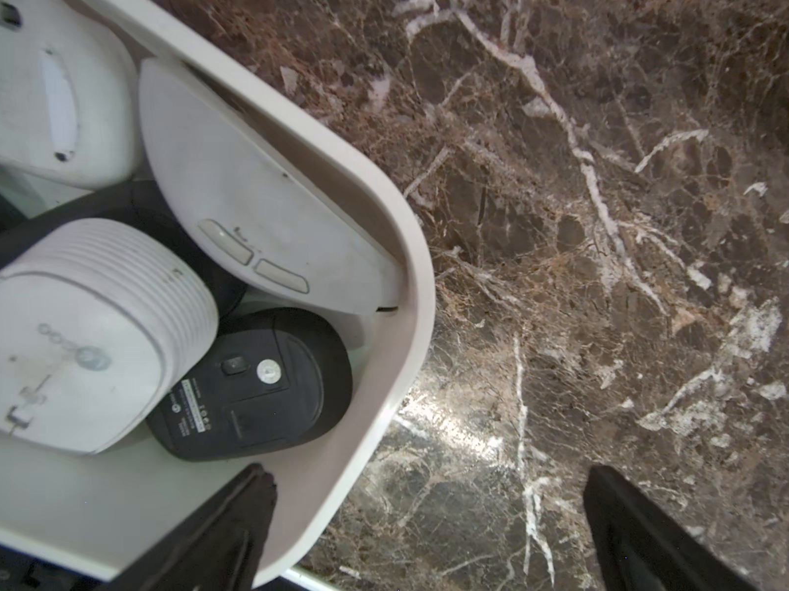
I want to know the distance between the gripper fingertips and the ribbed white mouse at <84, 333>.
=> Distance is 11.3 cm.
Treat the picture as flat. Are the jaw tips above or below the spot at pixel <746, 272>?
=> The jaw tips appear below the spot at pixel <746, 272> in the picture.
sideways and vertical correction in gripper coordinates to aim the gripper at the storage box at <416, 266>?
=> You'd move 0.4 cm to the left and 4.9 cm up.
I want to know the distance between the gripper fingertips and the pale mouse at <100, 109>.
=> Distance is 15.7 cm.
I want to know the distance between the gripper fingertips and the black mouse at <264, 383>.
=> Distance is 8.4 cm.
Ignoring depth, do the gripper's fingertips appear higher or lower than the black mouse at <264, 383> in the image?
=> In the image, the gripper's fingertips appear lower than the black mouse at <264, 383>.
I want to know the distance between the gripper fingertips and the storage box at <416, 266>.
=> Distance is 5.9 cm.
